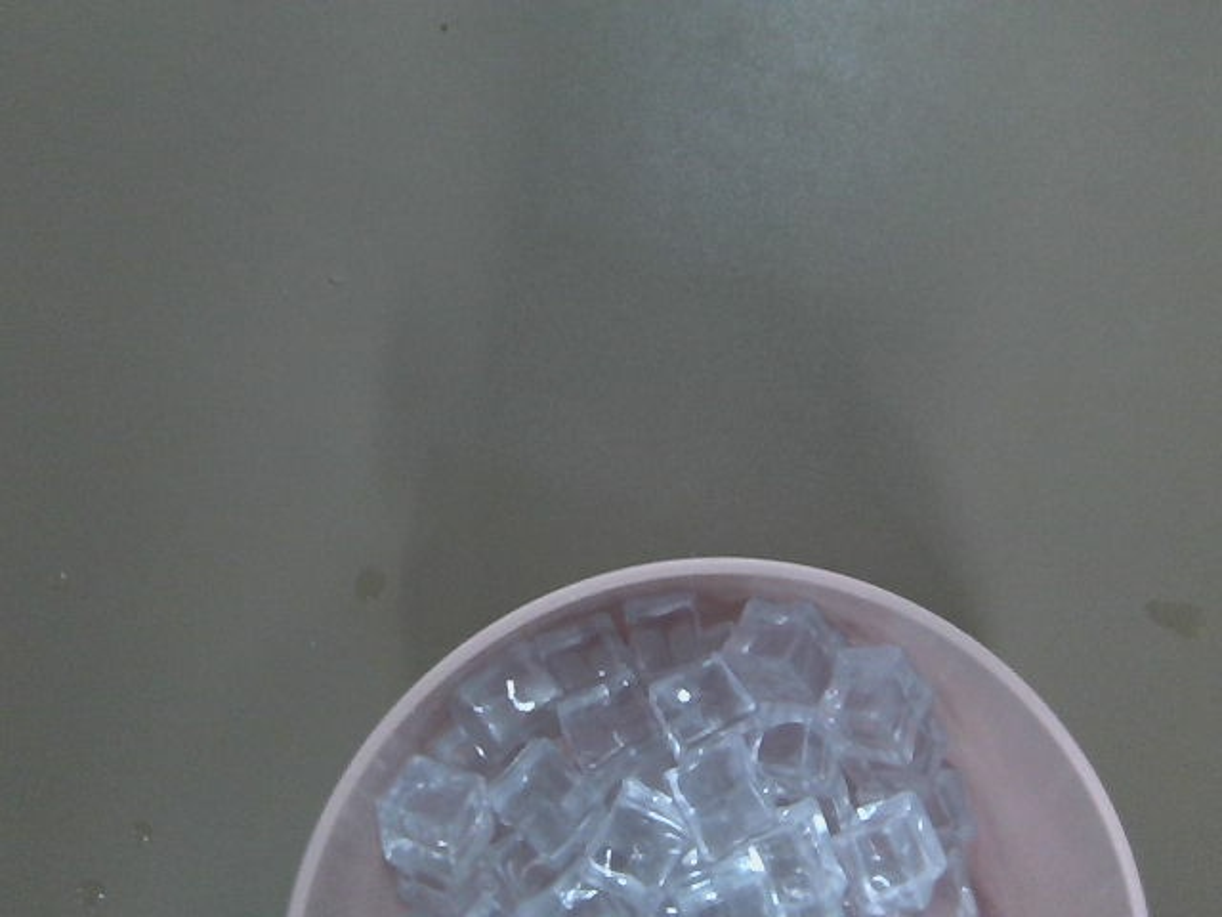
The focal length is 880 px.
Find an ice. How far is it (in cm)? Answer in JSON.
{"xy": [434, 820], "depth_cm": 23.4}
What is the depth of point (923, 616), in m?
0.204
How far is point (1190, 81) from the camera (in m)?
0.312
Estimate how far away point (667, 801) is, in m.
0.234
